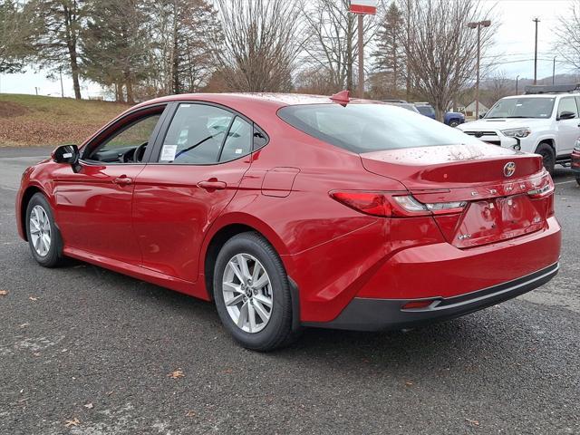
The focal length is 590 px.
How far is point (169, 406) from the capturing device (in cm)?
287

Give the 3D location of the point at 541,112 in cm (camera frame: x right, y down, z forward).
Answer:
(530, -220, 1241)

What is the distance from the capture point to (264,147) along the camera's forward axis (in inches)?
139

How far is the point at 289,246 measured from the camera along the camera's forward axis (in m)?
3.16

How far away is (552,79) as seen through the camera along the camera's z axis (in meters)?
70.9

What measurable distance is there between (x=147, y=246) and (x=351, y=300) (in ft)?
5.86

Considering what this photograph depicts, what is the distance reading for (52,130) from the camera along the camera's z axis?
29031 mm

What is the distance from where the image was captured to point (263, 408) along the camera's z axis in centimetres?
284

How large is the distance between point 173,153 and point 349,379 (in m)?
1.97

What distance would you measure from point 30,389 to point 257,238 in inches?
56.2

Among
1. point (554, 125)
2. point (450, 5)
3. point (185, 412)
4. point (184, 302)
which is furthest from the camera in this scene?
point (450, 5)

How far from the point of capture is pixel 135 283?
5.00 m

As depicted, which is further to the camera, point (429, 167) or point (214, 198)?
point (214, 198)

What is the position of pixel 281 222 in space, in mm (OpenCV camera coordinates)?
(-47, 27, 3197)

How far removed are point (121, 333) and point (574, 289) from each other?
3464 millimetres

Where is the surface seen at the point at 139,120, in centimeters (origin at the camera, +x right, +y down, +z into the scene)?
(-118, -75, 461)

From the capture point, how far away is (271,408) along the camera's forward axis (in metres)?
2.84

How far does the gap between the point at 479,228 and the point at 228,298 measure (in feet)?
5.04

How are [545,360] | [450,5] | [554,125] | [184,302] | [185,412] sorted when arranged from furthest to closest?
[450,5] > [554,125] > [184,302] > [545,360] > [185,412]

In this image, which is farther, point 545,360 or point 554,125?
point 554,125

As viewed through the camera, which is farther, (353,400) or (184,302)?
(184,302)

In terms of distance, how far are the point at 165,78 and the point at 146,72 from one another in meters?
4.71

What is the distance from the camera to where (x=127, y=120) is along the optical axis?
4668 mm
